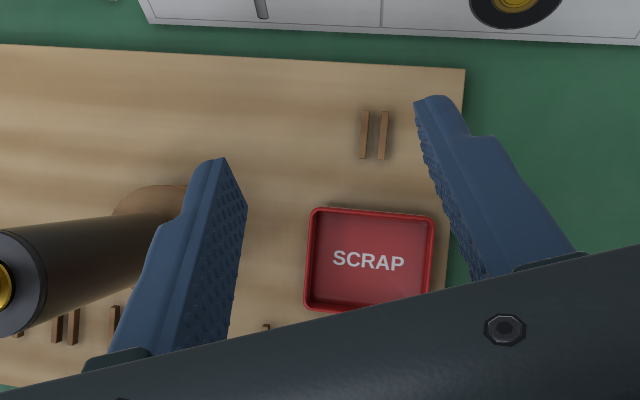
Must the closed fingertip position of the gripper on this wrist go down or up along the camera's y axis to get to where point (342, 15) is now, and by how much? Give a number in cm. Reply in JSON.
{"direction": "up", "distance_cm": 14.1}

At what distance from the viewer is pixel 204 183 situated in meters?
0.138

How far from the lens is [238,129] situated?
0.435 metres

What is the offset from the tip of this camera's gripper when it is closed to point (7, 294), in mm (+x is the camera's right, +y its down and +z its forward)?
(-141, 55, 70)

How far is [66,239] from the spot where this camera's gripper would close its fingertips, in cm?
16.9

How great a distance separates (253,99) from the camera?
0.432 metres

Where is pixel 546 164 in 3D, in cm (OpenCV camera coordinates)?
(19.0, -3.0, 41.9)

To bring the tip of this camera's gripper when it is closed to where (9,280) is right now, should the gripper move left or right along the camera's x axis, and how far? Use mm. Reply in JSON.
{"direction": "left", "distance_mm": 140}

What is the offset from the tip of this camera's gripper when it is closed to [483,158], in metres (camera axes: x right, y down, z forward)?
(0.034, 0.004, -0.044)

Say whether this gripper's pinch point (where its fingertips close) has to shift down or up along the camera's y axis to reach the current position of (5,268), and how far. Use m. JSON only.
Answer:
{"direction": "down", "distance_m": 0.044}

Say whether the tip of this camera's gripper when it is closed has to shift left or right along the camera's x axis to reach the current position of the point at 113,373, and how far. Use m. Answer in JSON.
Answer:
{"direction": "left", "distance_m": 0.031}

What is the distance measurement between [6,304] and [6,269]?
0.051 feet

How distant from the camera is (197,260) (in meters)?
0.112

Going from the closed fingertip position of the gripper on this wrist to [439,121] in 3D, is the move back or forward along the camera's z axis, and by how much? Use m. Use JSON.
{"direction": "back", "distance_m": 0.025}

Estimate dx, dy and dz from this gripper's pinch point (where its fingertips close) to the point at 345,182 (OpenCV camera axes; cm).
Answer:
(2.0, -0.2, 27.2)

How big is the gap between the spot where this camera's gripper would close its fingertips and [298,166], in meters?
0.278

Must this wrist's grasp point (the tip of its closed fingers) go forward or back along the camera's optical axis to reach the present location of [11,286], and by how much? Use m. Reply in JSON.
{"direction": "forward", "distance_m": 0.071}

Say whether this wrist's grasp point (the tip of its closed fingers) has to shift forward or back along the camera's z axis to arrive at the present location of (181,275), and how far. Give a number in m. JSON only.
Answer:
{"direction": "back", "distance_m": 0.044}
